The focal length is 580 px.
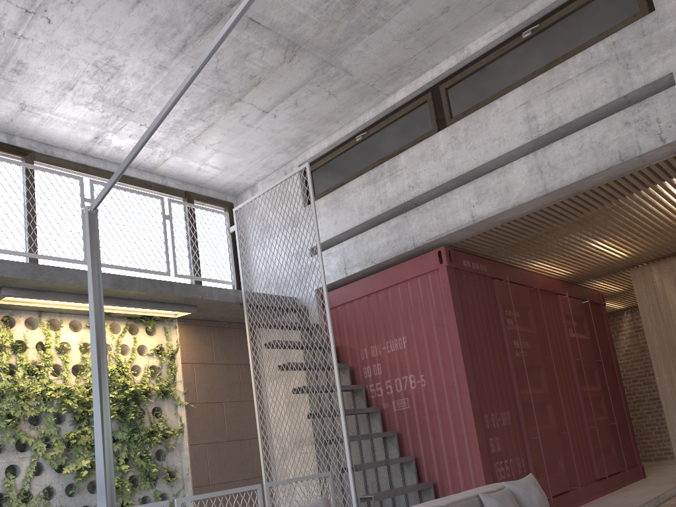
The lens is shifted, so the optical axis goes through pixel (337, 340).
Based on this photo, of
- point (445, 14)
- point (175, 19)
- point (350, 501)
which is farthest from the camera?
point (350, 501)

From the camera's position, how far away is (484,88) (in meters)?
5.99

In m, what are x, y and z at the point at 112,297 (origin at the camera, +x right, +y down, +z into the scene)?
(-2.37, -0.46, 6.08)

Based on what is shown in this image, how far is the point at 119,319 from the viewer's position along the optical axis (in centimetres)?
687

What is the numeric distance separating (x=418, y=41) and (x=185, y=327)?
421 centimetres

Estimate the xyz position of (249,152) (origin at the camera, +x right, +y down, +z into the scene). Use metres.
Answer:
(-1.15, -2.44, 7.53)

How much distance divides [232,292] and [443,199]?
2.67m

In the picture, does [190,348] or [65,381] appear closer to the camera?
[65,381]

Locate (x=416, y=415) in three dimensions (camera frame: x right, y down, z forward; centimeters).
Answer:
(87, 83, 643)

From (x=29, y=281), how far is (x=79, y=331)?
128 cm

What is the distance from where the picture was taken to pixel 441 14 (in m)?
5.55

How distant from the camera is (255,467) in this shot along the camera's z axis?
757 cm

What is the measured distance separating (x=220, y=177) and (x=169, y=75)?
2.26 m

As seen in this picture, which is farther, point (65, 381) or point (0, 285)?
point (65, 381)

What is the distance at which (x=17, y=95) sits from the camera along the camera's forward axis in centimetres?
583

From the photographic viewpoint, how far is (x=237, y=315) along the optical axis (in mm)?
7552

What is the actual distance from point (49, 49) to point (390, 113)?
359cm

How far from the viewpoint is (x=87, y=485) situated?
20.3ft

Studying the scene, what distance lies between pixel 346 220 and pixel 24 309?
373cm

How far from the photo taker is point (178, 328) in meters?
7.22

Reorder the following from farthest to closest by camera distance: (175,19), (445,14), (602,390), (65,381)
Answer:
(602,390) > (65,381) > (445,14) > (175,19)

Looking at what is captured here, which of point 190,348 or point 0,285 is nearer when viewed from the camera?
point 0,285

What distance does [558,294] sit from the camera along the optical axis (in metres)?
8.47
